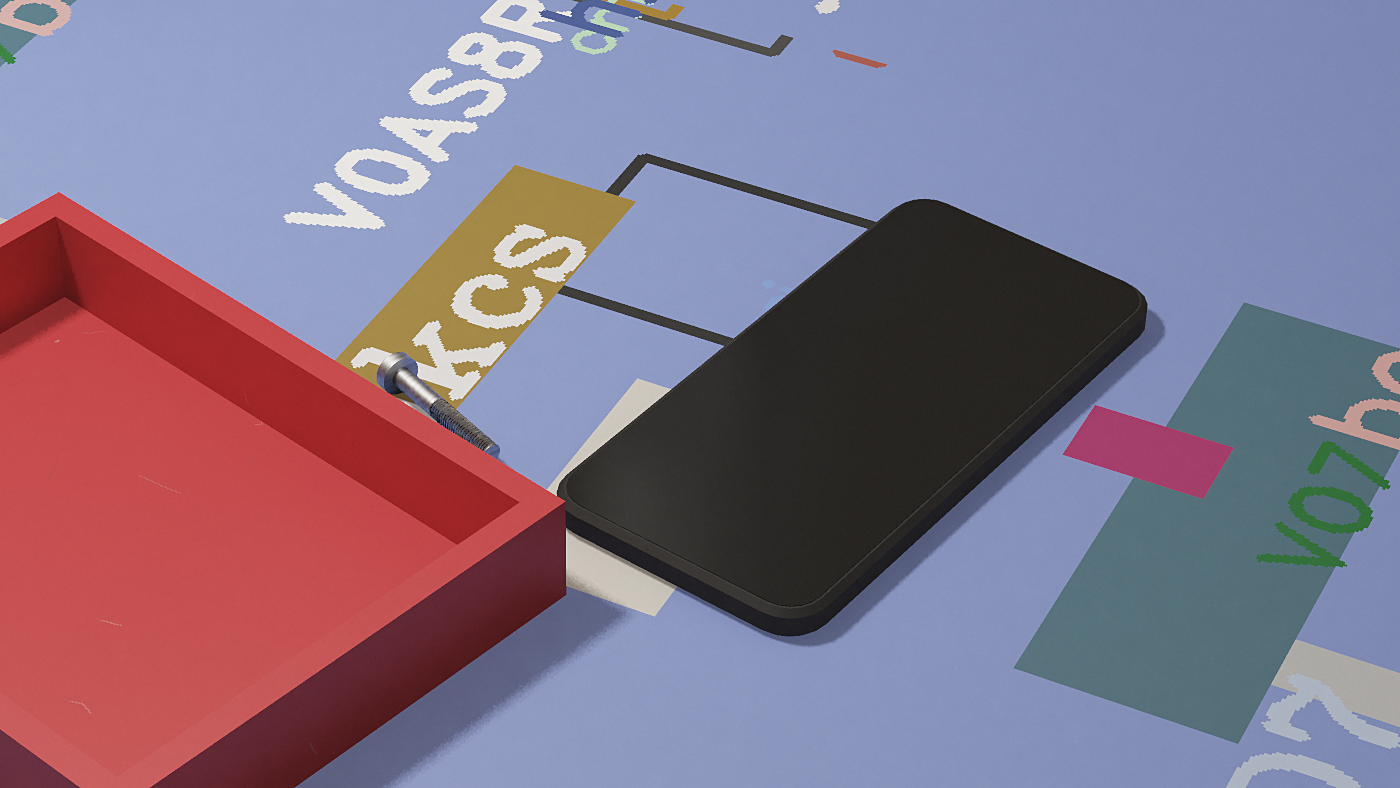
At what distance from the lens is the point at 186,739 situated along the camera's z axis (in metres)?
0.74

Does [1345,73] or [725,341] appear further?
[1345,73]

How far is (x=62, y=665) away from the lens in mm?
789

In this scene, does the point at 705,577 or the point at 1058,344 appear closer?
the point at 705,577

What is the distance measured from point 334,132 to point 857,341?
0.514ft

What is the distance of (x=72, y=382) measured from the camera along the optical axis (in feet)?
2.83

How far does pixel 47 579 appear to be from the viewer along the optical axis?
0.81m

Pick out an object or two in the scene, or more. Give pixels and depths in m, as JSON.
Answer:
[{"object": "phone", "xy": [852, 415], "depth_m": 0.849}]

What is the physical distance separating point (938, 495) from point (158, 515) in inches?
6.67

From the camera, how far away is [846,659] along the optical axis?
799 millimetres

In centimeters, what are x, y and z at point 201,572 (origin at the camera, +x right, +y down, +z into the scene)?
(-10.6, 3.8, 81.2)

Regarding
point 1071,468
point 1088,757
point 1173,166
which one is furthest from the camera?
point 1173,166

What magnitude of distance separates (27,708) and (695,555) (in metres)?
0.14

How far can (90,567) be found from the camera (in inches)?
32.01

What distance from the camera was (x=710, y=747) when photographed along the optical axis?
30.62 inches

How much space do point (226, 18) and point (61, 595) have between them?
0.23 meters

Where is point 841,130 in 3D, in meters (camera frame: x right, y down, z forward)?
(0.035, -0.066, 0.949)

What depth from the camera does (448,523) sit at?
819mm
